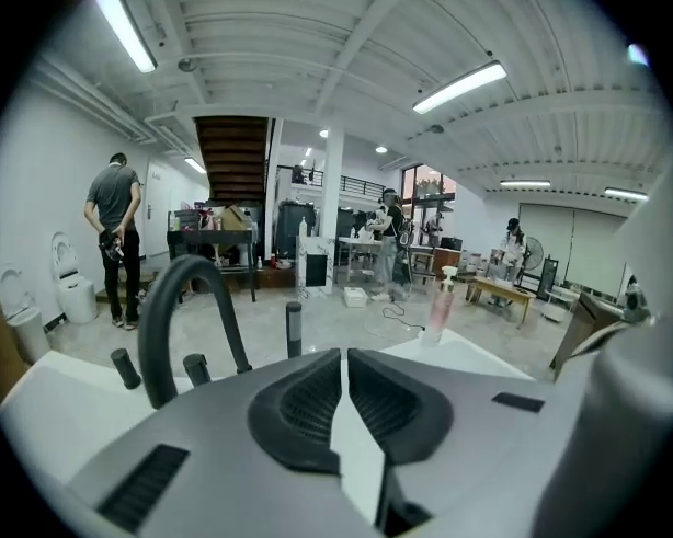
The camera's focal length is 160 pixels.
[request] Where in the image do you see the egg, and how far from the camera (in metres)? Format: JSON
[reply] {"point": null, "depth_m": null}
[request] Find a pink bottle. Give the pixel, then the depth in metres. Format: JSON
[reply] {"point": [441, 304], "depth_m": 0.4}
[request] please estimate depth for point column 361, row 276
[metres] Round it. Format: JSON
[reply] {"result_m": 3.1}
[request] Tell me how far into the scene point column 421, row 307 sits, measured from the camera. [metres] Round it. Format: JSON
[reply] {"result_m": 2.1}
